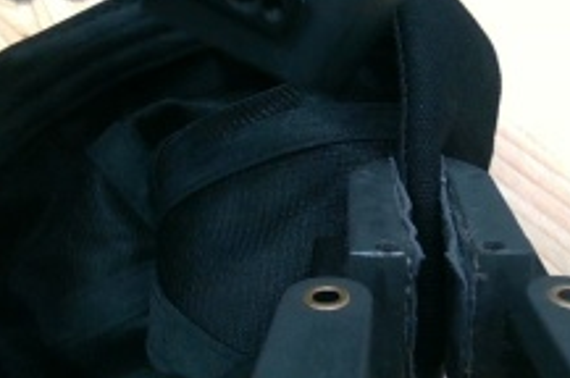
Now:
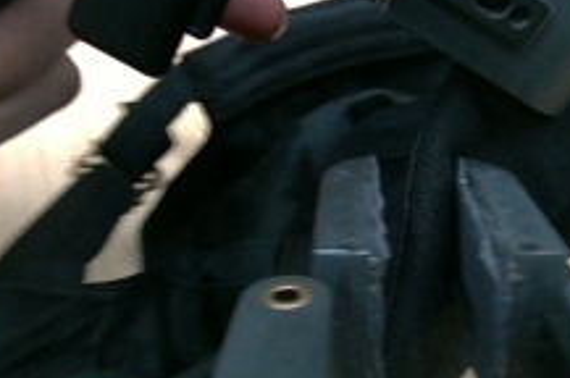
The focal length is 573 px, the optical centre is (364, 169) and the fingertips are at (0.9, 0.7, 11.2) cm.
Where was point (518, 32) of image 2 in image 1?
[273, 22]
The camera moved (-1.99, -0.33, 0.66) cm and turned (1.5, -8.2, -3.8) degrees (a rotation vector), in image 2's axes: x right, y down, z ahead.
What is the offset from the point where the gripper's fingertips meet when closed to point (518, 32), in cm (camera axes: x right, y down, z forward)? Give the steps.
Same point in image 1: (273, 22)
Lens distortion: small
Without the rotation = (273, 22) rotated by (-1.5, 8.2, 3.8) degrees = (365, 37)
Parallax in x = 365 - 518 = -153 px
Pixels from centre = 365 - 364 = 1 px
Depth = (focal length * move right - pixels from centre * move ahead) / parallax = (573 * (-1.99) - 1 * 0.66) / (-153) = (-1140.27 - 0.66) / (-153) = -1140.93 / (-153) = 7.5 cm
Right of the camera = (x - centre x) * depth / focal length = (518 - 364) * 7.5 / 573 = 2.0 cm
Down from the camera = (y - centre y) * depth / focal length = (32 - 169) * 7.5 / 573 = -1.8 cm
Offset = (right, down, depth) - fingertips = (2.0, -1.8, 7.5) - (0.9, 0.7, 11.2) = (1.1, -2.5, -3.7) cm
Between the fingers? no
